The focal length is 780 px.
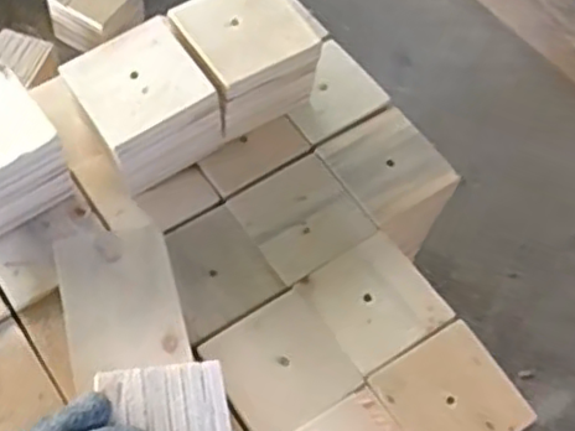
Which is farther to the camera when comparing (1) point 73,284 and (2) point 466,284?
(2) point 466,284

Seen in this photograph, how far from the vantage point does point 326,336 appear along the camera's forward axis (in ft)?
1.904

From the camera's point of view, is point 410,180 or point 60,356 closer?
point 60,356

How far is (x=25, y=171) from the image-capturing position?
54.7 cm

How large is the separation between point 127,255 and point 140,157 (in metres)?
0.075

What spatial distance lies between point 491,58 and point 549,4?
0.119 m

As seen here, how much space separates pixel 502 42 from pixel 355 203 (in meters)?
0.573

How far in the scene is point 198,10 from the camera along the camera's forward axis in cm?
61.9

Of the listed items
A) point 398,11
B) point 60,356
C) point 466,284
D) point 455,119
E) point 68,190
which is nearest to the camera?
point 60,356

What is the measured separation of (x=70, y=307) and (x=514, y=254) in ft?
1.958

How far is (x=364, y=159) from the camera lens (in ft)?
2.176

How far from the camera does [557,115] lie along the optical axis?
105.1cm

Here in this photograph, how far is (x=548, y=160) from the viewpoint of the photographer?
102.7cm

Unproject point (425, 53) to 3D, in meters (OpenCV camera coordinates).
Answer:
(0.189, -0.221, 1.084)

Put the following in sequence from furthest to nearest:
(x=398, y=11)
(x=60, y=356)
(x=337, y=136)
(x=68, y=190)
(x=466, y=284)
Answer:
1. (x=398, y=11)
2. (x=466, y=284)
3. (x=337, y=136)
4. (x=68, y=190)
5. (x=60, y=356)

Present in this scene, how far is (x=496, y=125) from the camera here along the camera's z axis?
103.2 cm

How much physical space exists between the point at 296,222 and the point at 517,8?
2.156ft

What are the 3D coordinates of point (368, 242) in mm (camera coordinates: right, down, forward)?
(65, 21, 625)

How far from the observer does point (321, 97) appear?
27.21 inches

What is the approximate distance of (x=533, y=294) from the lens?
0.940 meters

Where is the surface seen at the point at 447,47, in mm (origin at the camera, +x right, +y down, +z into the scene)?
(221, -232, 1095)

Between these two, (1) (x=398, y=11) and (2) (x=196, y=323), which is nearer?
(2) (x=196, y=323)
